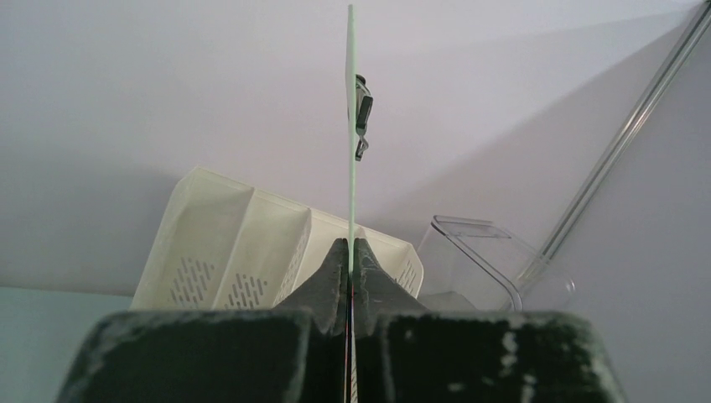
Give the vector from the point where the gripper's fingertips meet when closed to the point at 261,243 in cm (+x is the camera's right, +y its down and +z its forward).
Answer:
(-13.6, 4.1, 36.5)

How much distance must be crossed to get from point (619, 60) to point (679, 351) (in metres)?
0.616

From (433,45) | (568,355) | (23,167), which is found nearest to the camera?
(568,355)

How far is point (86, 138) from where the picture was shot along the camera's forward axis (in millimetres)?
469

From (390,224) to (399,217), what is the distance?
2.3cm

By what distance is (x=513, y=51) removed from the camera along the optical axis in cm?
65.4

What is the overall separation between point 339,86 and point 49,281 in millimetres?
527

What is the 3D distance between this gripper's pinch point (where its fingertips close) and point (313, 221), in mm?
365

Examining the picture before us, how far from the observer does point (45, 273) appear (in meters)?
0.526

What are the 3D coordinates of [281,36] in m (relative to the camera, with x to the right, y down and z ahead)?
(-0.105, -0.231, 0.498)

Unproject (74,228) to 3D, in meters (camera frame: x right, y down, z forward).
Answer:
(-0.407, 0.037, 0.513)

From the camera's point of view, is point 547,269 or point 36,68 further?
point 547,269

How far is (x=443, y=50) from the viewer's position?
1.970 feet

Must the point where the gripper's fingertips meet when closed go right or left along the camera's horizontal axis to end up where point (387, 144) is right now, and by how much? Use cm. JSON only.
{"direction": "right", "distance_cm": 5.6}

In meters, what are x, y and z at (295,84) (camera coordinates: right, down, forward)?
(-0.092, -0.176, 0.535)

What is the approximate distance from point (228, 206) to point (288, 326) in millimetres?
486

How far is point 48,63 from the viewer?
42.0cm

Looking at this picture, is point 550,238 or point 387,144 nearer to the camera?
point 387,144

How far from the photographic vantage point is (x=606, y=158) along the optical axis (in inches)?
35.25

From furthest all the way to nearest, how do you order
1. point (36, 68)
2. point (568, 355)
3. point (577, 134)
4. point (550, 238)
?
1. point (550, 238)
2. point (577, 134)
3. point (36, 68)
4. point (568, 355)

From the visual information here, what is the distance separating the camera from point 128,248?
554 millimetres

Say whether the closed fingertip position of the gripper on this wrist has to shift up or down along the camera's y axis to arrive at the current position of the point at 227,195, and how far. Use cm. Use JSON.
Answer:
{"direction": "up", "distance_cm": 2.8}

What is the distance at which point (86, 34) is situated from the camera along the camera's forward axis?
421 millimetres

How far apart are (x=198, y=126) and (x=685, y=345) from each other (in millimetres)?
996

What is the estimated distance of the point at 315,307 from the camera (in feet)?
0.258

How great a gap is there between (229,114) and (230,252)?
198mm

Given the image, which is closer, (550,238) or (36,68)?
(36,68)
